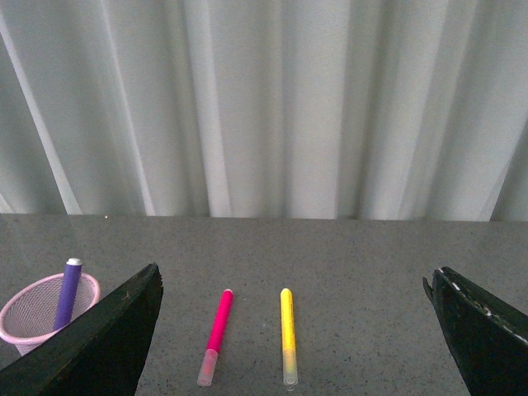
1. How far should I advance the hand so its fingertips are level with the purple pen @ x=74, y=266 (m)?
0.196
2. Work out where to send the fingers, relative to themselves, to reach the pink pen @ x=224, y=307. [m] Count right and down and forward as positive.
-0.061, 0.269, 0.231
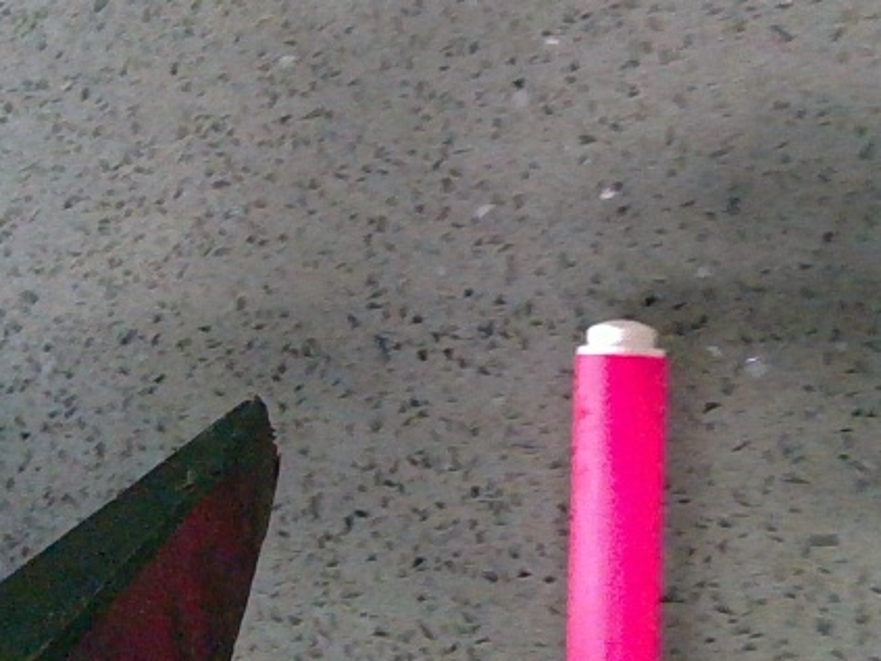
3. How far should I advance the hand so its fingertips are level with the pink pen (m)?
0.019
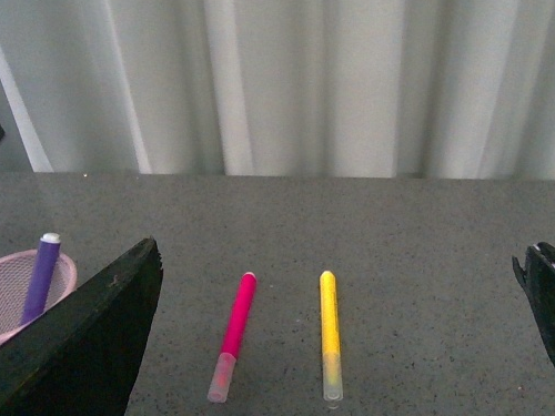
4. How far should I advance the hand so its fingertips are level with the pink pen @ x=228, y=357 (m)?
0.163
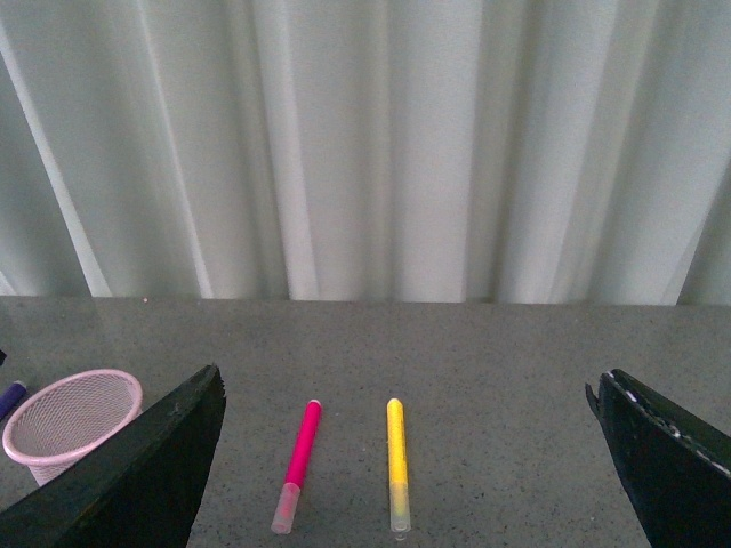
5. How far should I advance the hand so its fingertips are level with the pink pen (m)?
0.136
